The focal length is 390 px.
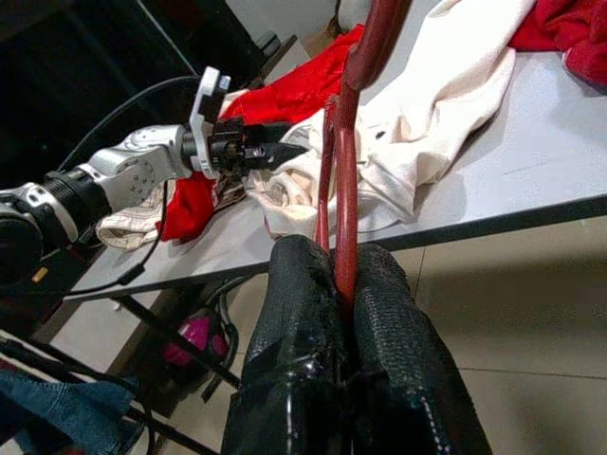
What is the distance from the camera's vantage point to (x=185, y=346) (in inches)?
40.01

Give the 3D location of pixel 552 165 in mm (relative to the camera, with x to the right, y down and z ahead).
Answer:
(162, -39, 247)

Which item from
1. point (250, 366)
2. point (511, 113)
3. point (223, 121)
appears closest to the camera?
point (250, 366)

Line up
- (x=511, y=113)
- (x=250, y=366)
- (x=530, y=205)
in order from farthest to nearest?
(x=511, y=113) → (x=530, y=205) → (x=250, y=366)

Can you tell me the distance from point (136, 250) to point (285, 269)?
73.2 centimetres

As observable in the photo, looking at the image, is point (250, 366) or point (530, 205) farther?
point (530, 205)

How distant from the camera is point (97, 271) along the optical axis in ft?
2.678

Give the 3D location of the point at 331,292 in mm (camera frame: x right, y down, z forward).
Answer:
(5, 12, 69)

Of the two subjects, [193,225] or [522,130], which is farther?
[193,225]

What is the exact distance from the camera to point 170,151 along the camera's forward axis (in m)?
0.410

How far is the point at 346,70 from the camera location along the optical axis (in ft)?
0.257

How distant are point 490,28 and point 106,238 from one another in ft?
2.363

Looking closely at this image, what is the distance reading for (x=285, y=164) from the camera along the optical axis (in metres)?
0.368

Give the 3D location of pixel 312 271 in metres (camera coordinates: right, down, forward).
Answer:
(0.002, 0.009, 0.072)

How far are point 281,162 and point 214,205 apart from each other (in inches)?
10.21

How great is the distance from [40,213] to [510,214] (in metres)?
0.378

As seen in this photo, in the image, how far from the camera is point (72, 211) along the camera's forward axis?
0.354 meters

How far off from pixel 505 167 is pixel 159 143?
0.329 m

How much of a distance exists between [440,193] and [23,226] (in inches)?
13.62

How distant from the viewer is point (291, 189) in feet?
1.206

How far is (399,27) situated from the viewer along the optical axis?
64mm

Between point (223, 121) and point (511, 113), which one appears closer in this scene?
point (511, 113)

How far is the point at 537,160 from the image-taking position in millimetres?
258
